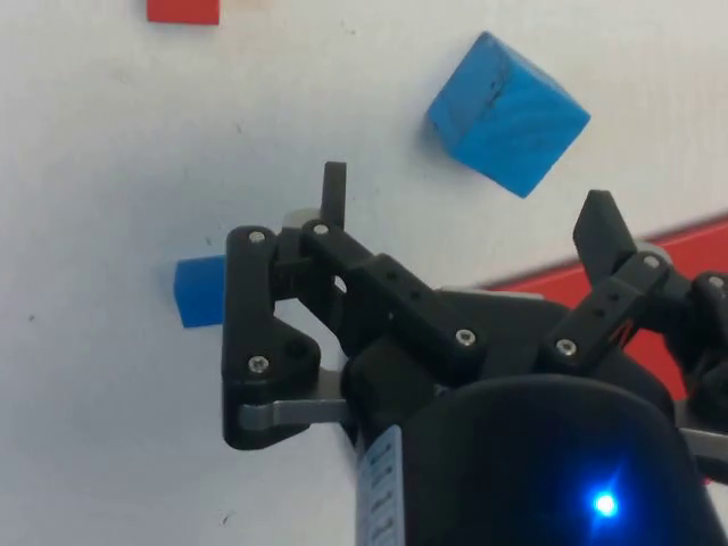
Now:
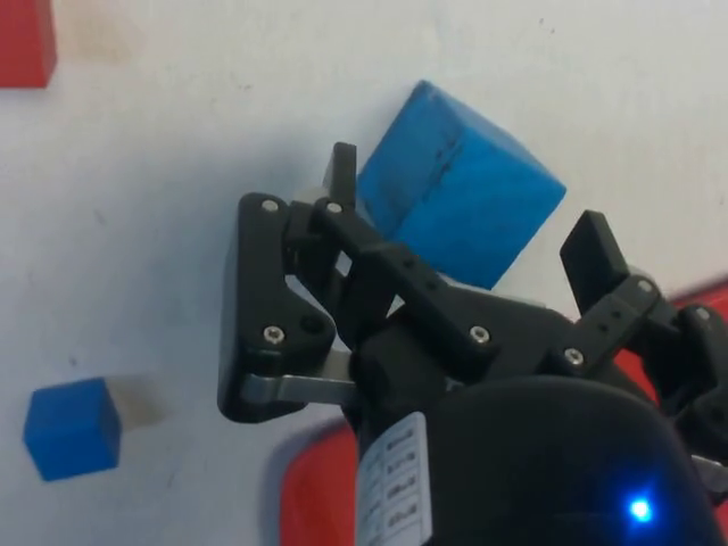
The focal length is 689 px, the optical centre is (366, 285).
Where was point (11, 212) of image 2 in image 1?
[176, 121]
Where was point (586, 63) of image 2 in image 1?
[616, 22]
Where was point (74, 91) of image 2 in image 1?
[228, 31]
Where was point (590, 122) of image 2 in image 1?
[619, 70]
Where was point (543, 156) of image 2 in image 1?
[579, 97]
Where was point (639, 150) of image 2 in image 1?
[659, 96]
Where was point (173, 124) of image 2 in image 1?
[295, 59]
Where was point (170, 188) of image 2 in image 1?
[288, 109]
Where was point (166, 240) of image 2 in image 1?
[282, 150]
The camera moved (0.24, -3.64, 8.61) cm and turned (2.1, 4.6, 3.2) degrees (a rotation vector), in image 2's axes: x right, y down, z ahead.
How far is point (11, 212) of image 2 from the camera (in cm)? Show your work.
In image 1: (176, 121)
Lens distortion: small
Corrected for the turn = (176, 121) rotated by (-2.1, -4.6, -3.2) degrees = (108, 156)
Shift in x = 108 - 11 = 97 px
Pixels from centre = 108 - 366 = -258 px
Depth = (focal length × move right - pixels from centre × move ahead) / shift = (689 × 0.24 - (-258) × 8.61) / 97 = (165.36 - (-2221.38)) / 97 = 2386.74 / 97 = 24.6 cm
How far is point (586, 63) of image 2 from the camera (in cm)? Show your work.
In image 1: (616, 22)
Lens distortion: small
Corrected for the turn = (616, 22) rotated by (-2.1, -4.6, -3.2) degrees = (539, 45)
Shift in x = 539 - 586 = -47 px
Pixels from centre = 539 - 366 = 173 px
Depth = (focal length × move right - pixels from centre × move ahead) / shift = (689 × 0.24 - 173 × 8.61) / (-47) = (165.36 - 1489.53) / (-47) = -1324.17 / (-47) = 28.2 cm
